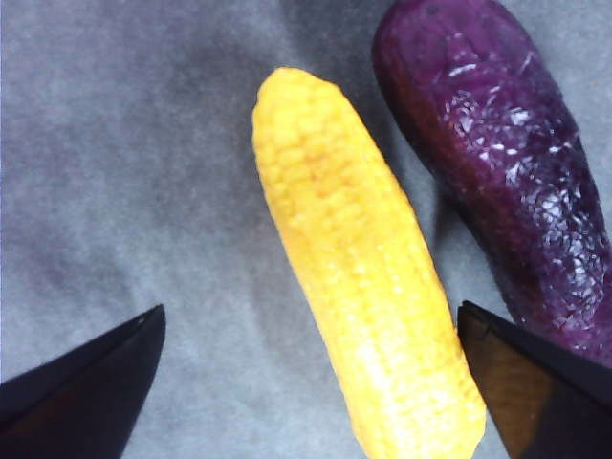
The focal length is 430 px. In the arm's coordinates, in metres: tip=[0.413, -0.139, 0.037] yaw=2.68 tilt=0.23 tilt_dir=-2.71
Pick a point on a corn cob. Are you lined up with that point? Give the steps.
Corn cob: pixel (363, 269)
Spot straight below the gripper: (304, 293)
Gap right in the picture ≈ 0.011 m
Gap up in the picture ≈ 0.021 m
Picture right, in the arm's axes = (cos(yaw), sin(yaw)) = (cos(2.68), sin(2.68)) = (-0.895, 0.445)
Picture up, in the arm's axes = (-sin(yaw), cos(yaw)) = (-0.445, -0.895)
Move = gap right × picture right + gap up × picture up = 0.011 × (-0.895, 0.445) + 0.021 × (-0.445, -0.895) = (-0.019, -0.014) m
Target = tip + move = (0.413, -0.139) + (-0.019, -0.014) = (0.394, -0.153) m
Distance to move = √((-0.019)² + (-0.014)²) = 0.024 m
Lined up (within 0.02 m)? 0.024 ≥ 0.02, so no
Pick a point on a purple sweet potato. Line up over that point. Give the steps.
Purple sweet potato: pixel (497, 163)
Spot straight below the gripper: (304, 293)
Gap right in the picture ≈ 0.047 m
Gap up in the picture ≈ 0.047 m
Picture right, in the arm's axes = (cos(yaw), sin(yaw)) = (cos(2.68), sin(2.68)) = (-0.895, 0.445)
Picture up, in the arm's axes = (-sin(yaw), cos(yaw)) = (-0.445, -0.895)
Move = gap right × picture right + gap up × picture up = 0.047 × (-0.895, 0.445) + 0.047 × (-0.445, -0.895) = (-0.063, -0.021) m
Target = tip + move = (0.413, -0.139) + (-0.063, -0.021) = (0.350, -0.160) m
Distance to move = √((-0.063)² + (-0.021)²) = 0.066 m
Lined up already (within 0.02 m)? 0.066 ≥ 0.02, so no
